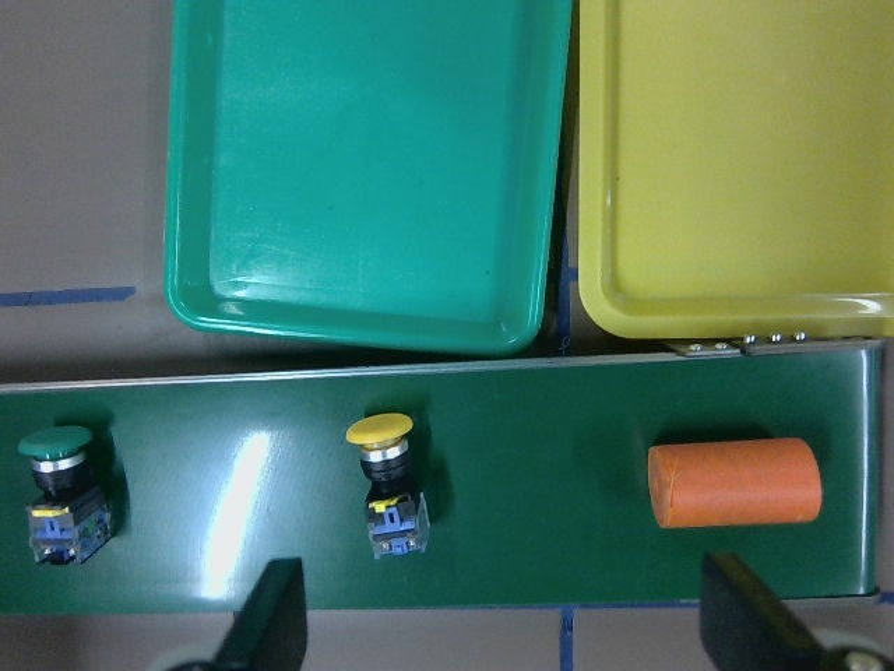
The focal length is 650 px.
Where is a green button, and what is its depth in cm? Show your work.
Location: (53, 443)
Endpoints: (20, 443), (85, 443)
Size in the image = 85 - 20 = 65 px
Real size ≈ 3.8 cm
Depth = focal length × real size / size in the image = 650 × 3.8 / 65 = 38.0 cm
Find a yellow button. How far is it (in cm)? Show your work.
Location: (377, 429)
Endpoints: (347, 435), (412, 422)
Size in the image = √((412 - 347)² + (435 - 422)²) = 66 px
Real size ≈ 3.8 cm
Depth = focal length × real size / size in the image = 650 × 3.8 / 66 = 37.4 cm
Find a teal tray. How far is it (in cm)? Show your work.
Location: (365, 147)
Endpoints: (170, 158), (553, 178)
Size in the image = √((553 - 170)² + (178 - 158)²) = 384 px
Real size ≈ 24.9 cm
Depth = focal length × real size / size in the image = 650 × 24.9 / 384 = 42.1 cm
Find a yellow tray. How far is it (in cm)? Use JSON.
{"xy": [736, 118], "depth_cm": 42.0}
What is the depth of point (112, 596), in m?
0.416
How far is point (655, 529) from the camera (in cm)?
38.7
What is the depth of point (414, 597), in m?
0.402
